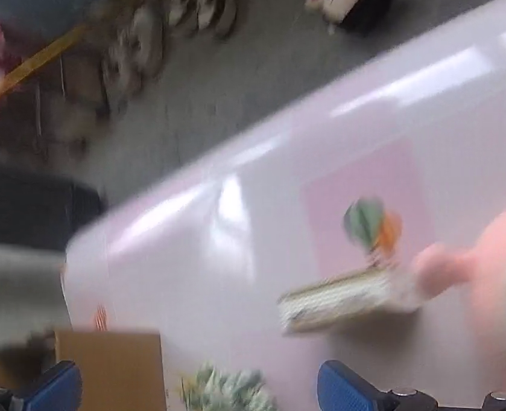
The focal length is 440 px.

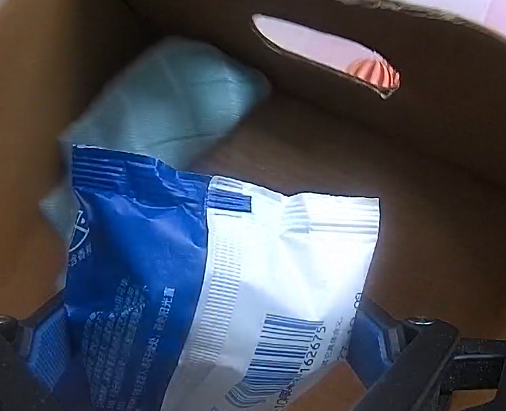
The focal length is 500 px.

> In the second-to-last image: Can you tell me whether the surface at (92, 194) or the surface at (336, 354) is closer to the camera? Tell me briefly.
The nearer one is the surface at (336, 354).
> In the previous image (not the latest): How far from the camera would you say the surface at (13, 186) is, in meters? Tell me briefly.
1.140 m.
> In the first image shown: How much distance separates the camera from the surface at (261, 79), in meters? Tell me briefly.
1.025 m, roughly.
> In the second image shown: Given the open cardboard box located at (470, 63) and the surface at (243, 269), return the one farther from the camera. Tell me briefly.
That's the open cardboard box located at (470, 63).
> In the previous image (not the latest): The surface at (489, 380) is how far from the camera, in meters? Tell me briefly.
It's 0.225 m away.
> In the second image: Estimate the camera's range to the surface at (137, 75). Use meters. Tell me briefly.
Roughly 0.264 m from the viewpoint.
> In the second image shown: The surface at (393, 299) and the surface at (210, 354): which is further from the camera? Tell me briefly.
It would be the surface at (393, 299).
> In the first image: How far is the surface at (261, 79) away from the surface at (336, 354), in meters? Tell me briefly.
Looks like 0.829 m.
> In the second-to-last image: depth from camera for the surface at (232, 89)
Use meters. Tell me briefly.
The depth is 1.088 m.
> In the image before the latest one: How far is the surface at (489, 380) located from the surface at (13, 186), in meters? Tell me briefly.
Best guess: 1.233 m.
